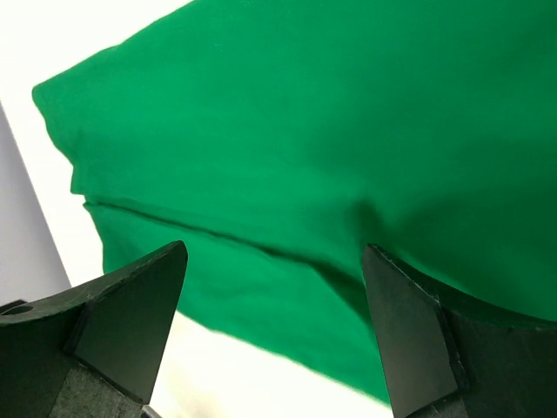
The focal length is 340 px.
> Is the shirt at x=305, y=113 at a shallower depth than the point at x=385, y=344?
nope
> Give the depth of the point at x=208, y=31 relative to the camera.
approx. 175 mm
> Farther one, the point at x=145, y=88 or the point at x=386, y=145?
the point at x=145, y=88
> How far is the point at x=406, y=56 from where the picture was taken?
approx. 122 mm
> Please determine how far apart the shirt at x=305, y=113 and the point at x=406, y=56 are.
approx. 52 mm
